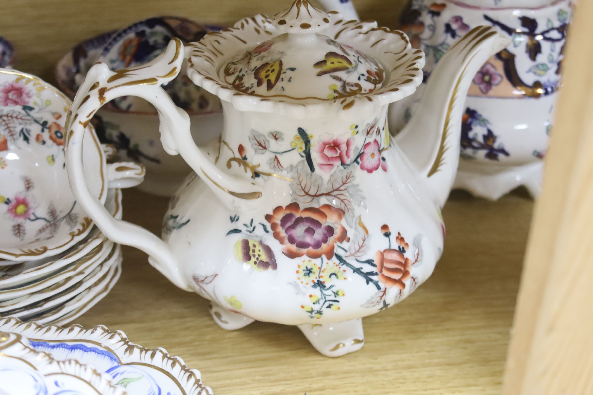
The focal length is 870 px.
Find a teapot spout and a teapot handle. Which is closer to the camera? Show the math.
Teapot spout: pixel (447, 109), depth ≈ 53.4 cm
Teapot handle: pixel (170, 141), depth ≈ 46.9 cm
Compare the depths: 46.9 < 53.4
Answer: teapot handle
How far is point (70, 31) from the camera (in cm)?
69.0
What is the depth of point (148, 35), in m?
0.651
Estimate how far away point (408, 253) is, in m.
0.499
